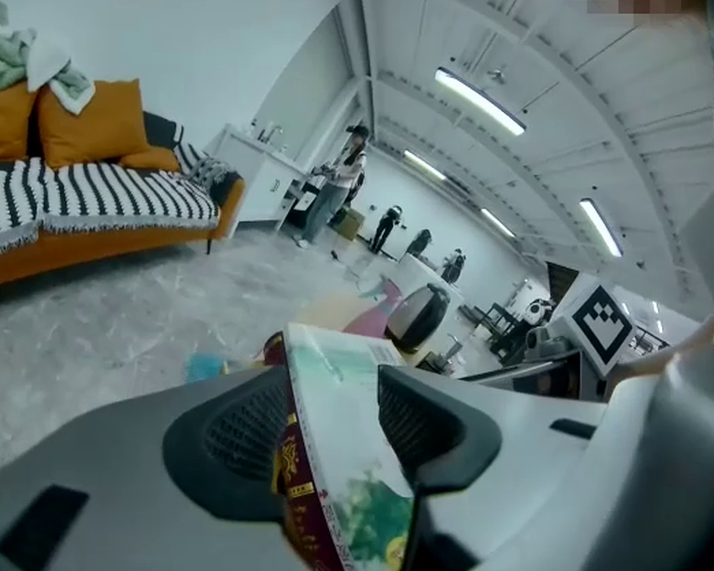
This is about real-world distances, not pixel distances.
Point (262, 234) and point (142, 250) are 4.5 feet apart.
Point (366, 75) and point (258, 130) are 7.8 feet apart.
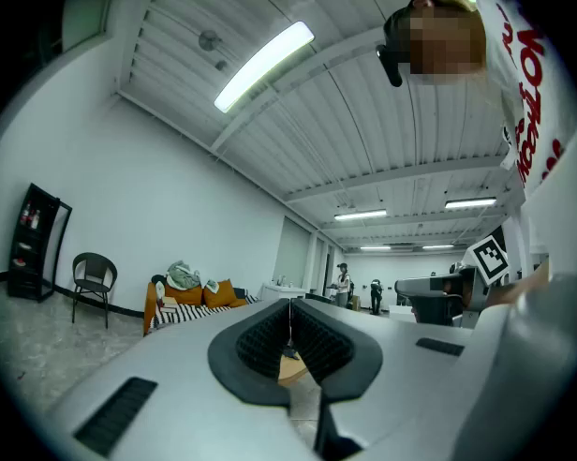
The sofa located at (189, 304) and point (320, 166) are 9.8 feet apart.
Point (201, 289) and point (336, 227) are 13.5 feet apart.
